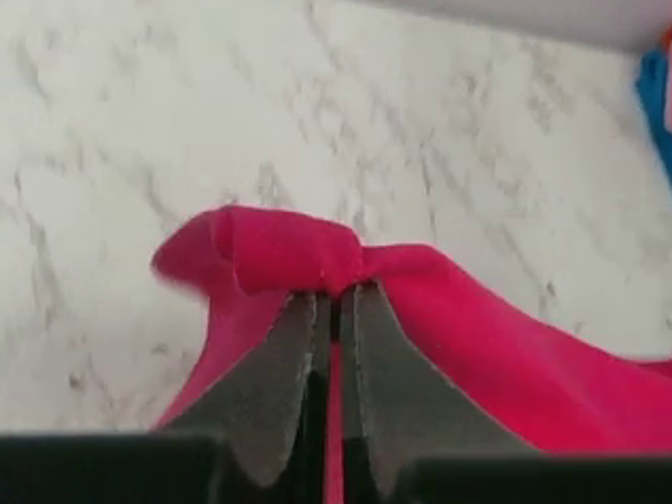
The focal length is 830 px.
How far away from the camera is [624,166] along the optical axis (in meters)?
0.874

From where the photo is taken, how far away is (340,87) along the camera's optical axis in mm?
789

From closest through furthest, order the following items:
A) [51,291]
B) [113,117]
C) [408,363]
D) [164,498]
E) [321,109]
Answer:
[164,498] < [408,363] < [51,291] < [113,117] < [321,109]

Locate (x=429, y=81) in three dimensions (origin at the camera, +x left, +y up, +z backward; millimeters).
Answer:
(-95, 174, -834)

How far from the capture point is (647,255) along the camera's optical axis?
826mm

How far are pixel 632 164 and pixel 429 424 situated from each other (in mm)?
866

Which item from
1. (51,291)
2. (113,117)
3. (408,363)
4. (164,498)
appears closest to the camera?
(164,498)

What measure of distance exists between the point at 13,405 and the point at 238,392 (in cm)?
52.4

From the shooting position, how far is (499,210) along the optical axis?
2.581 ft

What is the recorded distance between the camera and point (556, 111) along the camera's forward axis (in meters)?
0.878

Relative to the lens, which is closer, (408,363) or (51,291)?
(408,363)

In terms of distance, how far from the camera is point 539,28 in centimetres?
92.8

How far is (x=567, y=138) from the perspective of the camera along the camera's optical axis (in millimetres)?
864

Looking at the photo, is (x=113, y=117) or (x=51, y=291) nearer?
(x=51, y=291)

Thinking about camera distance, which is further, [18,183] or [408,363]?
[18,183]

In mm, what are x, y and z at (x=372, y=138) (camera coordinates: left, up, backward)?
(-34, 107, -774)

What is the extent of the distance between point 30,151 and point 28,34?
118mm

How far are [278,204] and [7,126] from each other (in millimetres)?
226

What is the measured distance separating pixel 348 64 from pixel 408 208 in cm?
16.4

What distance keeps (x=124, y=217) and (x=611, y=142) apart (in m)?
0.525

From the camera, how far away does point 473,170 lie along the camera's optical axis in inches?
31.41

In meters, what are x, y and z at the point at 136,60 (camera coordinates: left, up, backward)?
(0.176, 0.169, -0.723)

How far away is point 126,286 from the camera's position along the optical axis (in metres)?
0.628
